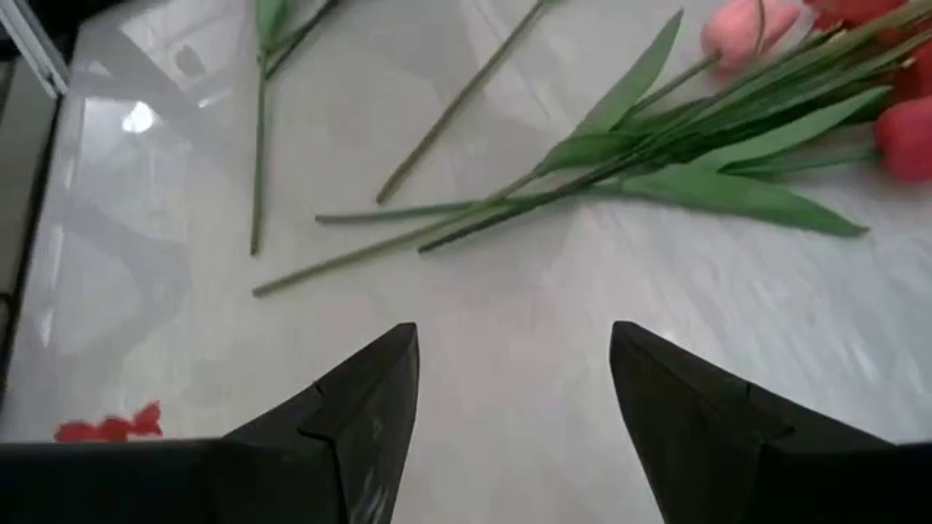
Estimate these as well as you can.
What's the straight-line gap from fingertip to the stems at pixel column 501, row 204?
~16.1 cm.
